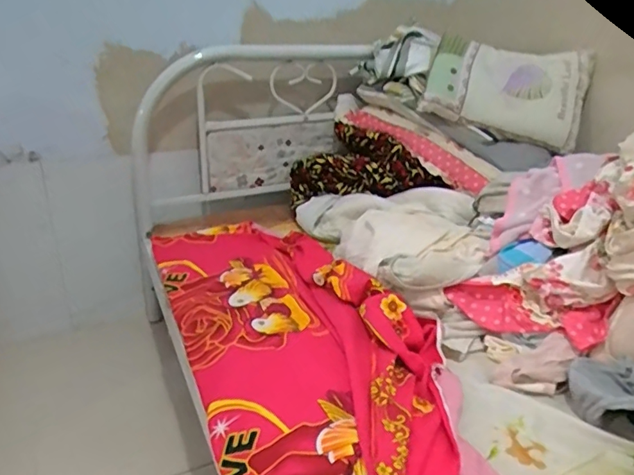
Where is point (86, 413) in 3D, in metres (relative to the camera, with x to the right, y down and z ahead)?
(-0.853, 0.651, 1.849)

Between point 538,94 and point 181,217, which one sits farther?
point 181,217

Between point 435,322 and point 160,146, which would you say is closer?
point 435,322

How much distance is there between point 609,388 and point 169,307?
0.971 metres

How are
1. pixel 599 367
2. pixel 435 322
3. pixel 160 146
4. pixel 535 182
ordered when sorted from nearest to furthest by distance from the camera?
pixel 599 367, pixel 435 322, pixel 535 182, pixel 160 146

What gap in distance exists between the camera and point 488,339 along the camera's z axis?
1.044 metres

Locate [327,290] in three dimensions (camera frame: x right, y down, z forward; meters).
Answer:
(0.025, 0.123, 1.165)

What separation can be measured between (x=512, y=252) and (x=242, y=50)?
3.068 ft

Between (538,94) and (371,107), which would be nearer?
(538,94)

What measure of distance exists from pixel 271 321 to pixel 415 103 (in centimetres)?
83.7

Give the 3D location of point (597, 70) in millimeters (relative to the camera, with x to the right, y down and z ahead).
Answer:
(824, -489, 1468)

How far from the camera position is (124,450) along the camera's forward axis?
1860 millimetres

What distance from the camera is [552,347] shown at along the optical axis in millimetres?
958

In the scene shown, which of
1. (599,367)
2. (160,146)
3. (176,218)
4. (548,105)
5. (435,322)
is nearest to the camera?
(599,367)

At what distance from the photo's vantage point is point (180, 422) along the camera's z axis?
188.6cm

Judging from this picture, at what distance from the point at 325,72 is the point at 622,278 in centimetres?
112.9

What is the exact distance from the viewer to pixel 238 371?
1013 mm

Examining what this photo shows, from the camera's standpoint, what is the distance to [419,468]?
0.675 meters

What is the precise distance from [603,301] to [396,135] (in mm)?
848

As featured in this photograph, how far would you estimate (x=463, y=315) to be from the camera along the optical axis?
1079 millimetres

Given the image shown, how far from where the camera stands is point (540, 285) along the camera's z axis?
3.265ft

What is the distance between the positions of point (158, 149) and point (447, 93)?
94.7 cm

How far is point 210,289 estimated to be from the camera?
1.269 meters
